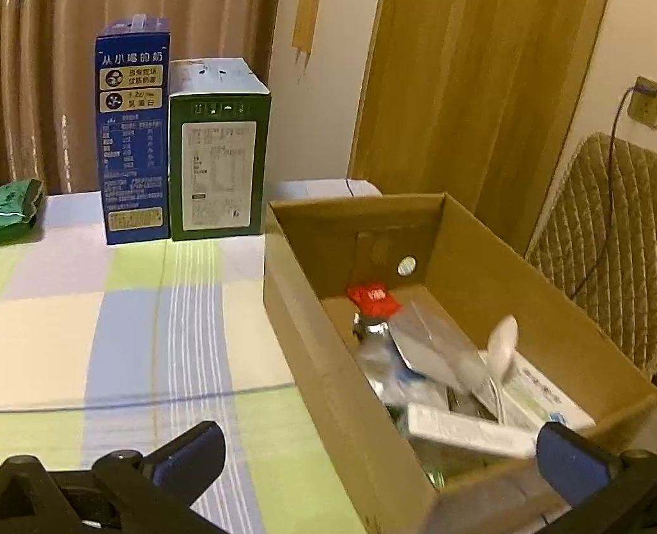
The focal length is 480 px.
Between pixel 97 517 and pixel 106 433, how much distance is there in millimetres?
336

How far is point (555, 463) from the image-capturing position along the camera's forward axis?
0.111 metres

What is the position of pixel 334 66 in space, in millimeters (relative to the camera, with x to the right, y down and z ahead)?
(4, -404, 903)

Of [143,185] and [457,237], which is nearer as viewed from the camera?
[457,237]

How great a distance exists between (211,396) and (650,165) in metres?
0.808

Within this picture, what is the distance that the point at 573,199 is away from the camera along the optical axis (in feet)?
2.868

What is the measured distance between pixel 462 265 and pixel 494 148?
1.652ft

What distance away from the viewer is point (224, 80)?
60.1cm

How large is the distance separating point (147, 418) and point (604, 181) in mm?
859

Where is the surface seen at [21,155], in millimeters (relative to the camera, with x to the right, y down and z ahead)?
(-1005, -381, 1292)

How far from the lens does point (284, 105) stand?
1279mm

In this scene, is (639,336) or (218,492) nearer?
(218,492)

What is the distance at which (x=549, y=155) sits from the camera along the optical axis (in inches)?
38.23

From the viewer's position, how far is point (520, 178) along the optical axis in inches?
38.79

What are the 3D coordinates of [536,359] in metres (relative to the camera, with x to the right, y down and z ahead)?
(0.198, 0.087, 0.419)

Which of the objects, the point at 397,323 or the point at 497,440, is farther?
the point at 397,323

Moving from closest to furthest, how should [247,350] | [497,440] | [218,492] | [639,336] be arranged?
[497,440]
[218,492]
[247,350]
[639,336]

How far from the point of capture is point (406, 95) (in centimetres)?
79.9

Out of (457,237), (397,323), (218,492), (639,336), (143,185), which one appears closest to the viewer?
(218,492)

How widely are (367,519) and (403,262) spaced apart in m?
0.328

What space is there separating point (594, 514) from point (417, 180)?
34.57 inches

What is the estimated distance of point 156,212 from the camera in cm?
60.5

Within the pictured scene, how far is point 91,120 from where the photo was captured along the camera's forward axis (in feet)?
4.495
